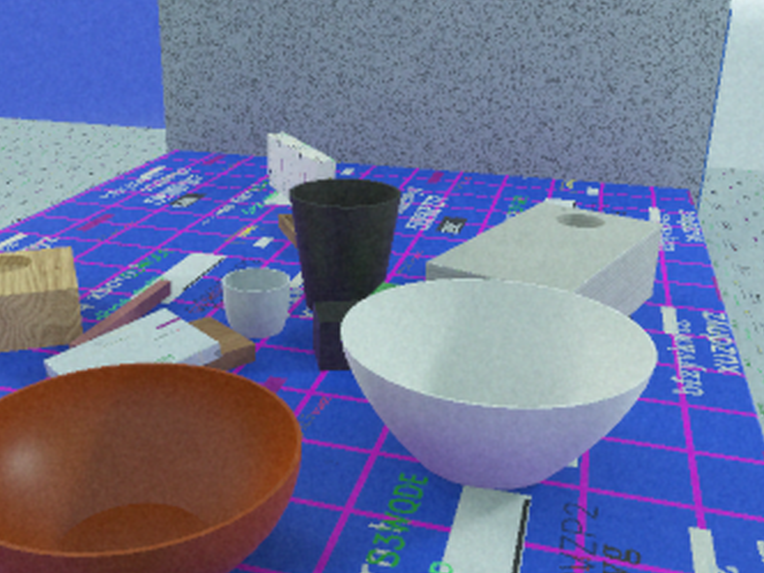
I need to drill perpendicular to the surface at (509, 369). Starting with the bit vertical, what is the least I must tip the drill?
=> 55 deg
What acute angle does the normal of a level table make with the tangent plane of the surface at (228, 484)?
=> 49 deg
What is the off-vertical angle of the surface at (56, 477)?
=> 46 deg
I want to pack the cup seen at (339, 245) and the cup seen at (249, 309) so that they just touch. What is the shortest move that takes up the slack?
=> 2.1 cm
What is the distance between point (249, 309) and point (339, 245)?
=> 7.7 cm
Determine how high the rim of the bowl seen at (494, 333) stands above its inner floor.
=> 6.4 cm
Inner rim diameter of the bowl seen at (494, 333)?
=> 15.4 cm
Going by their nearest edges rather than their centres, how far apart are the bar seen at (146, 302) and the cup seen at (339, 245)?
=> 10.3 cm
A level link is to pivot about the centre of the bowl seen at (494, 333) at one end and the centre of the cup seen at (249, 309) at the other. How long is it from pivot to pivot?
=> 20.5 cm
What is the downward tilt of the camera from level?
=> 21 deg
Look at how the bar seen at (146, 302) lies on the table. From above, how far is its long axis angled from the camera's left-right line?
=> 76 deg
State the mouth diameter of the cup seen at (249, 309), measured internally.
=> 4.5 cm
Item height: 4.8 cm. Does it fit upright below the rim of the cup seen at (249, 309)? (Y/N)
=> N
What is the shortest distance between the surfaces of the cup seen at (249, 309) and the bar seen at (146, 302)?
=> 6.5 cm
